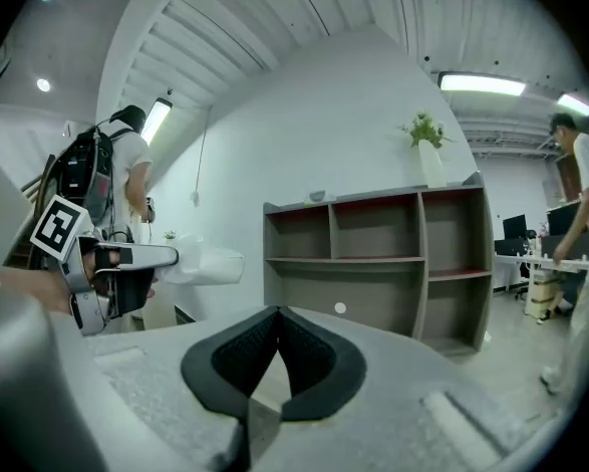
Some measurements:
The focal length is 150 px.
true distance the spot at pixel 281,299 to the spot at pixel 274,181: 0.66 m
the spot at pixel 305,125 z distance from camera: 0.76 m
nearer to lens (the spot at pixel 402,210 / the spot at pixel 281,299): the spot at pixel 402,210
the spot at pixel 274,181 depth estimate: 0.84 m
camera range to the spot at pixel 320,203: 0.56 m
nearer of the spot at pixel 154,194 and the spot at pixel 170,301: the spot at pixel 170,301
point-to-point distance the spot at pixel 154,194–the spot at pixel 305,125: 3.21 m
